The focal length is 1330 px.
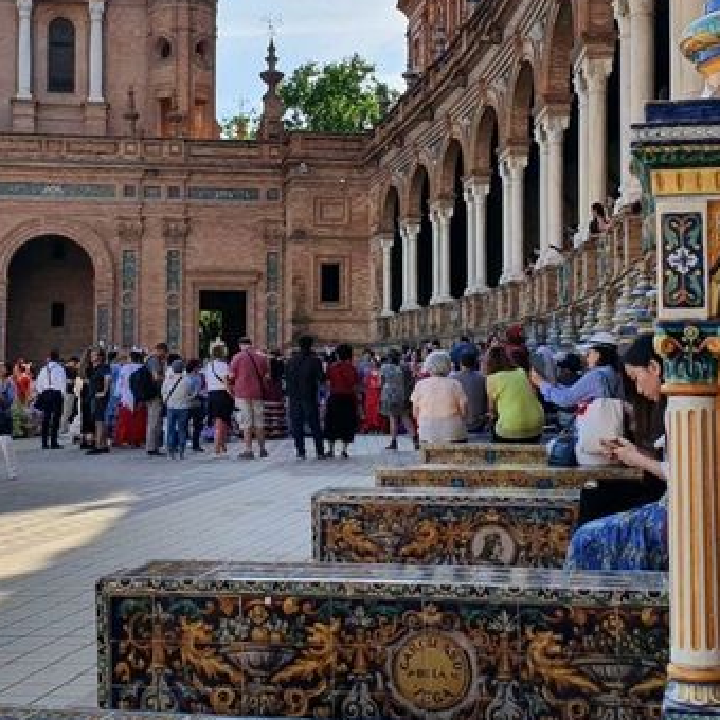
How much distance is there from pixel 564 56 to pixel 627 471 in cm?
1437

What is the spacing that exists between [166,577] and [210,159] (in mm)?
33875

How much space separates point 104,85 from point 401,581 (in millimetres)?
38599

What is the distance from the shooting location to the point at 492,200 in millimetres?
27409

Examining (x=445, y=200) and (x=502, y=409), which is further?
(x=445, y=200)

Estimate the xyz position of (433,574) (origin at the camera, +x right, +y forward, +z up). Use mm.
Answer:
(216, 3994, -634)

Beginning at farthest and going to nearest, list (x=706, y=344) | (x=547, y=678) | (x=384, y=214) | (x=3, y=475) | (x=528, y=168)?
(x=384, y=214)
(x=528, y=168)
(x=3, y=475)
(x=547, y=678)
(x=706, y=344)

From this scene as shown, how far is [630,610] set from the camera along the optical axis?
146 inches

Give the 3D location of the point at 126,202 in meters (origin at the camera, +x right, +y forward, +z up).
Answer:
(-6.49, 36.63, 4.38)

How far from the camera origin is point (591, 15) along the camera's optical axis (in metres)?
17.1

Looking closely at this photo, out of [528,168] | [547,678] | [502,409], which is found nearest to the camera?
[547,678]

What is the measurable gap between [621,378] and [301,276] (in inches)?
1163

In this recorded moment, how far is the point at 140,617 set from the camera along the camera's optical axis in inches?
158

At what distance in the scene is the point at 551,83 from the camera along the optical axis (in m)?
19.8

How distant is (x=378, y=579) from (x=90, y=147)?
34.4 meters

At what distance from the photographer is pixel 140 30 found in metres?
41.0

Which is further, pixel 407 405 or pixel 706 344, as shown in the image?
pixel 407 405

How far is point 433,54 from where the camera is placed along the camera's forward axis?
41205 millimetres

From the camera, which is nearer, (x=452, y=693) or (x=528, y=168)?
(x=452, y=693)

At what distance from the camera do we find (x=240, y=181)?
3720 cm

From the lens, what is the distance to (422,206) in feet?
110

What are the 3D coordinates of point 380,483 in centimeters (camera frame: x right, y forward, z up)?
(12, 789, -72)

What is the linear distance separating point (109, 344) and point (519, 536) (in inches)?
1218
